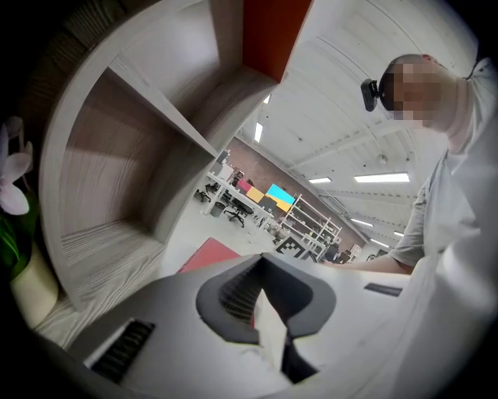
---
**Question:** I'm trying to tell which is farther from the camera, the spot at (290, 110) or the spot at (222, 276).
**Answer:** spot at (290, 110)

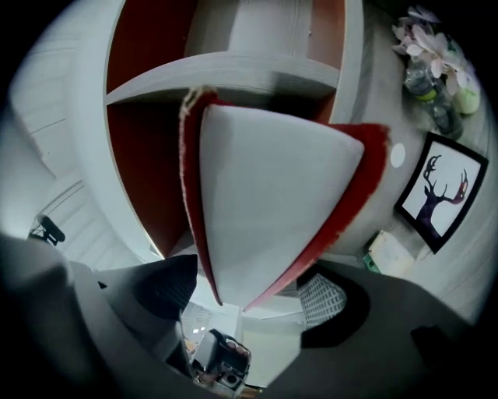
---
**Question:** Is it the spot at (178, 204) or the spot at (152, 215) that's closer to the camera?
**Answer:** spot at (152, 215)

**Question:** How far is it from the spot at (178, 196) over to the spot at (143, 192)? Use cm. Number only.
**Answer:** 9.6

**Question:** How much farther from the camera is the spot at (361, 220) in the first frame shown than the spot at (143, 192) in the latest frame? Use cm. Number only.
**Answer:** 350.1

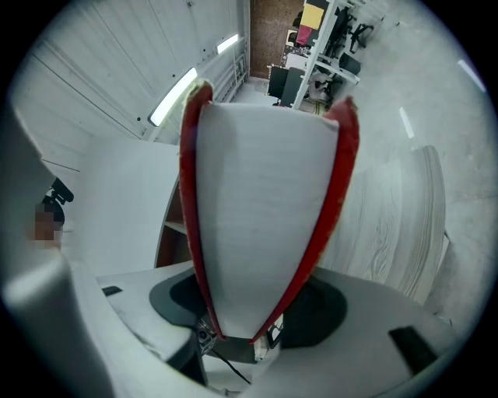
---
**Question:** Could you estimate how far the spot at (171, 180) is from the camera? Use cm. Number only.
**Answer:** 48.8

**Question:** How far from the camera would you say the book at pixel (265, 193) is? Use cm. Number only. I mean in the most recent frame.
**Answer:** 5.0

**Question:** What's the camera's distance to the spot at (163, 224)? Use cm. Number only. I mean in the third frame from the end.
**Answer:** 25.3

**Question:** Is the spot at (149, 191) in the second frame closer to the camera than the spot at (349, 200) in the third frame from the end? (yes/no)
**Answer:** Yes.

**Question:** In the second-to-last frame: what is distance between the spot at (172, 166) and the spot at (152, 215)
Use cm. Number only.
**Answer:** 10.5

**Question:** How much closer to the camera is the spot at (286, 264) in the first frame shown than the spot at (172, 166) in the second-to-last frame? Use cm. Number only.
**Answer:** 13.6

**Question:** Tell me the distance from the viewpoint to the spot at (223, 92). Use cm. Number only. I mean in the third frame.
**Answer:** 257.4

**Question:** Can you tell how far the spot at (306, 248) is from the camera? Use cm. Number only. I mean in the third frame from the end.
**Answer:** 24.8

